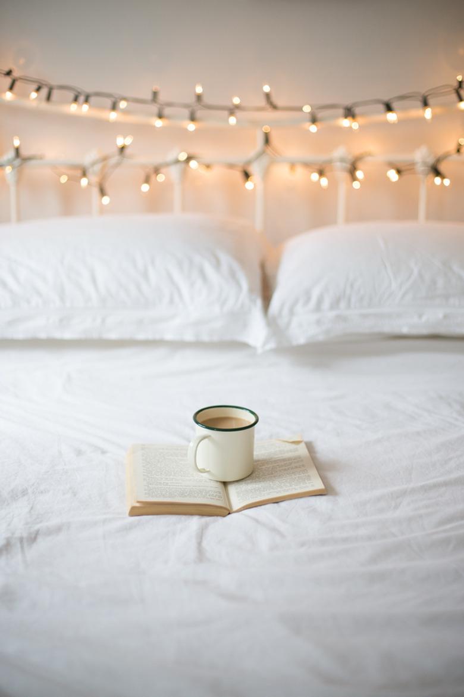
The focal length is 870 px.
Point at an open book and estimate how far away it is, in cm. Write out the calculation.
Location: (210, 496)
Edges: (127, 485), (317, 474)
Size in the image = √((317 − 127)² + (485 − 474)²) = 190 px
True size ≈ 22.4 cm
Depth = focal length × true size / size in the image = 870 × 22.4 / 190 = 102.6 cm
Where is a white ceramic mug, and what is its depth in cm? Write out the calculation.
Location: (223, 444)
Edges: (218, 481), (228, 405)
Size in the image = √((228 − 218)² + (481 − 405)²) = 77 px
True size ≈ 9.0 cm
Depth = focal length × true size / size in the image = 870 × 9.0 / 77 = 101.7 cm
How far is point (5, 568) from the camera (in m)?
0.873
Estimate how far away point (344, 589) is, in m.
0.846
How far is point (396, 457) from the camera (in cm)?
110.6
